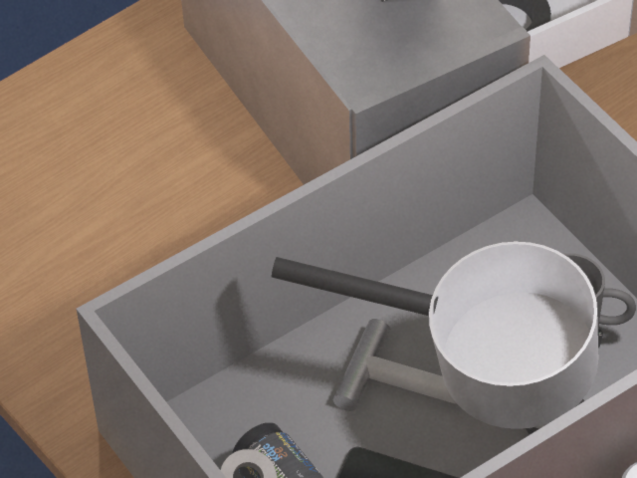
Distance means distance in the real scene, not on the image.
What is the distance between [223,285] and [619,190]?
446 millimetres

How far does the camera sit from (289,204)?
7.660ft

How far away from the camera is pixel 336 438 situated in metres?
2.409

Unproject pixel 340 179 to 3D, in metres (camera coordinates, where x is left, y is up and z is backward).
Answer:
(-0.024, 0.063, -2.361)

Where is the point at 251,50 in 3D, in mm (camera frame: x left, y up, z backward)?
(78, 220, -2605)

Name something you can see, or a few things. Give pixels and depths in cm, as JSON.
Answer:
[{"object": "jar", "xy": [277, 452], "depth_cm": 232.2}]

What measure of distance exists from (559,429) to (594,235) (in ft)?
1.425

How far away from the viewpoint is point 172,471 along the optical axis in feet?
7.329

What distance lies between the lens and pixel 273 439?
2333 millimetres

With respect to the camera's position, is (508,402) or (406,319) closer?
(508,402)

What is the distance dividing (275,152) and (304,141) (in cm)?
10.7

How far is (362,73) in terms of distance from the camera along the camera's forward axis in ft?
7.956

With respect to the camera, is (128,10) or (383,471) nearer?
(383,471)

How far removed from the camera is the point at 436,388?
2421mm

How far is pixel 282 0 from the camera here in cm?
249.8

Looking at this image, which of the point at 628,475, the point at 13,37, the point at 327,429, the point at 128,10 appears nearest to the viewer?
the point at 628,475

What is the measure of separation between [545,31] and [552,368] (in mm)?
414

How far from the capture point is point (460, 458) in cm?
238.9
